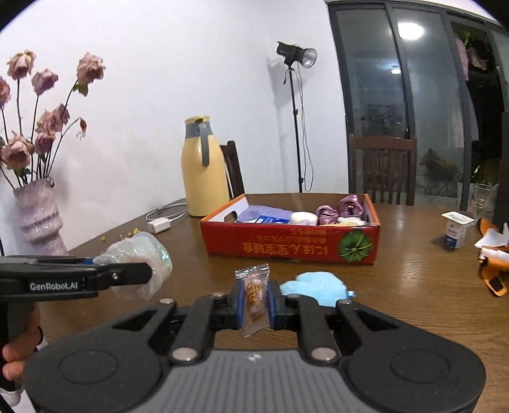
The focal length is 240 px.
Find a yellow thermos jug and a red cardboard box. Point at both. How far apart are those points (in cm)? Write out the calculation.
Yellow thermos jug: at (204, 168), depth ≈ 67.0 cm
Red cardboard box: at (293, 245), depth ≈ 39.8 cm
Gap in the image plane ≈ 29.8 cm
Depth gap = 67.0 - 39.8 = 27.2 cm
Straight-line distance = √(gap in the image plane² + depth gap²) = √(29.8² + 27.2²) = 40.3 cm
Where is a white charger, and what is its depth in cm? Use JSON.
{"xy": [159, 226], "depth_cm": 62.9}
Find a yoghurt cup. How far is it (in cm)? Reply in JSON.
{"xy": [456, 230], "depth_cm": 34.9}
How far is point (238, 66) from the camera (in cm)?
133.2
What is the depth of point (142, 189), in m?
0.85
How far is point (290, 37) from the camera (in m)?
1.58
